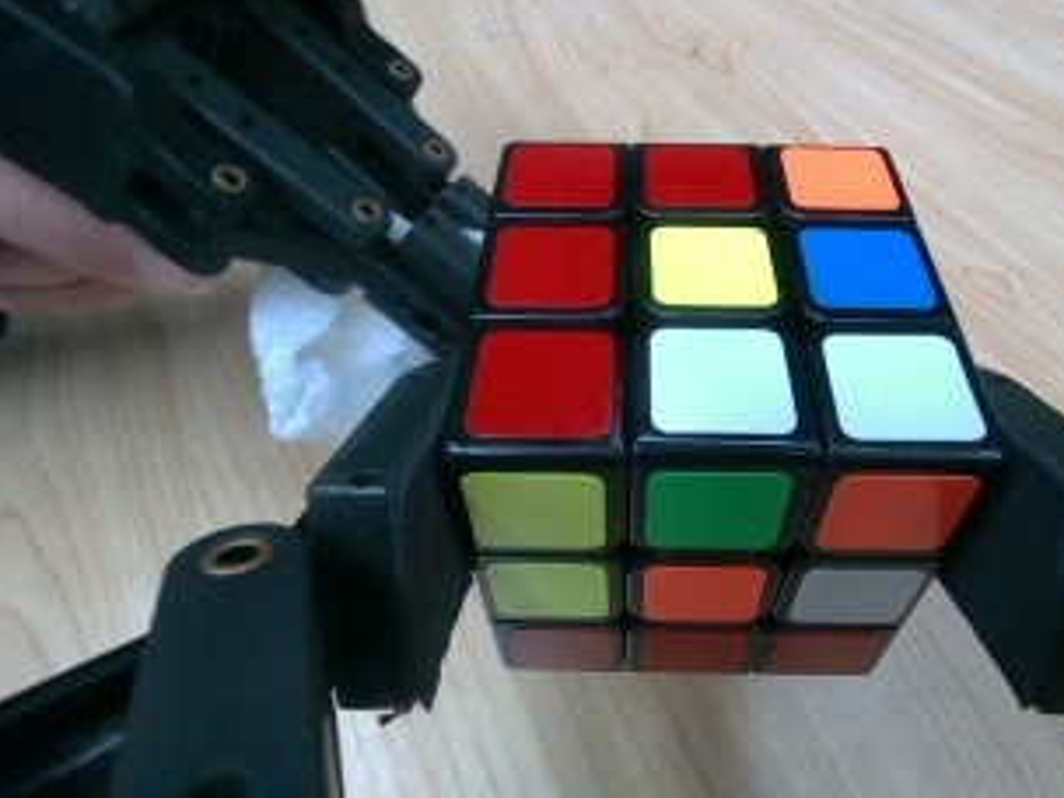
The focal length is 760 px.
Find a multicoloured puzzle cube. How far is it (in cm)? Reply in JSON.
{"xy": [722, 442], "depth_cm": 6.6}
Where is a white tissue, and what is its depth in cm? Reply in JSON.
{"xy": [330, 351], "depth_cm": 15.0}
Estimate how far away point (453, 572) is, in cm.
7.5
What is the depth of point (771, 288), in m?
0.08
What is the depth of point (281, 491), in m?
0.20
